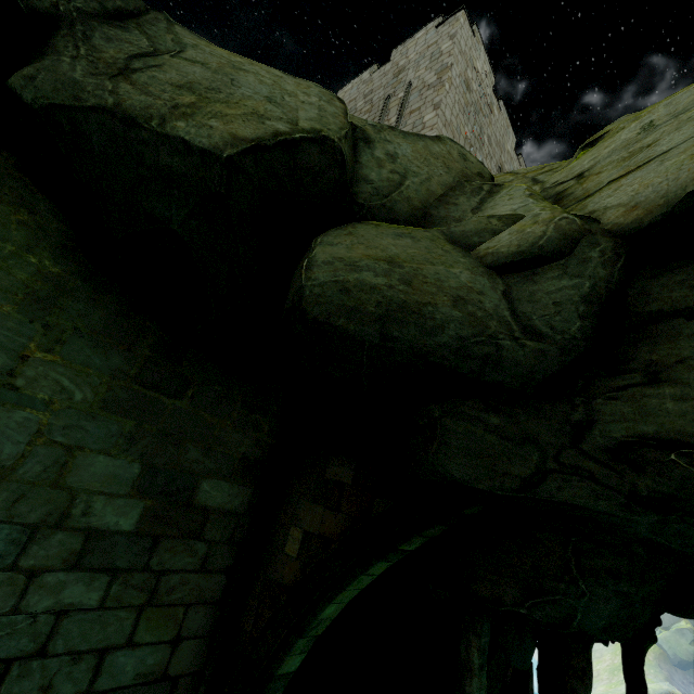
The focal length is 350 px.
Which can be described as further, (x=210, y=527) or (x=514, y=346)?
(x=210, y=527)

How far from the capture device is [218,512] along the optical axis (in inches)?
217

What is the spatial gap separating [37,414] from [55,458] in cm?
55

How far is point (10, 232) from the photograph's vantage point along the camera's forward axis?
390cm

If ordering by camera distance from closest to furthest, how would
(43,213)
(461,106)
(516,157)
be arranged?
(43,213) → (461,106) → (516,157)

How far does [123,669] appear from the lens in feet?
14.5

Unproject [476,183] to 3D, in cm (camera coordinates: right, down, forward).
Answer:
(186, -235, 499)

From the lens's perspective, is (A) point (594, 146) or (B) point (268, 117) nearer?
(B) point (268, 117)

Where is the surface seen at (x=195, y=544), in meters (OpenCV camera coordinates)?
(-2.27, 2.97, 5.21)

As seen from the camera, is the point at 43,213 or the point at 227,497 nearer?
the point at 43,213

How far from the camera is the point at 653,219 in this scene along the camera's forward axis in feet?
11.1

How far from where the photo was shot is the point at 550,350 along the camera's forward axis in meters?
3.57

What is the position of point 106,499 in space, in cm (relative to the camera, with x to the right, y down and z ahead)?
(-306, 194, 441)

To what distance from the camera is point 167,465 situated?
4.99 meters

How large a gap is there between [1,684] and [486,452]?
18.5 feet

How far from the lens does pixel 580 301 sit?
3.59m

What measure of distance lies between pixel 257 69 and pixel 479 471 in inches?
206

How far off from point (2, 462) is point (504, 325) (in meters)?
5.56

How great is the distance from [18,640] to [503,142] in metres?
20.2

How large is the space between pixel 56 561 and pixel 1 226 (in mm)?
3852

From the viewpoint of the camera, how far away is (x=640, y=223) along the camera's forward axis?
3475 mm

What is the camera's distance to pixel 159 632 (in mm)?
4770

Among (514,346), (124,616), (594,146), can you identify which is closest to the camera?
(514,346)
